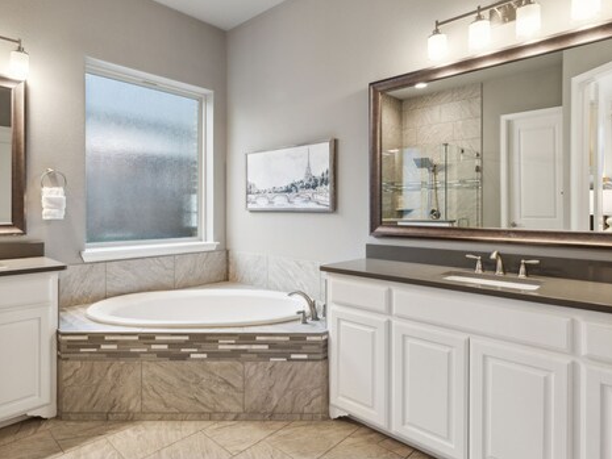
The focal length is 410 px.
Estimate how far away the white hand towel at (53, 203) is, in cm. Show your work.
Edge pixels: (53, 186), (53, 220)
Physical span ≈ 20.6 cm
Span in pixels = 220 - 186 = 34 px
Distance = focal length * physical span / span in pixels = 410 * 20.6 / 34 = 248.4 cm
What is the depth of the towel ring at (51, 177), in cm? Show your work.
Edge pixels: (39, 178), (66, 178)
Physical span ≈ 17.2 cm
Span in pixels = 66 - 39 = 27 px
Distance = focal length * physical span / span in pixels = 410 * 17.2 / 27 = 261.2 cm
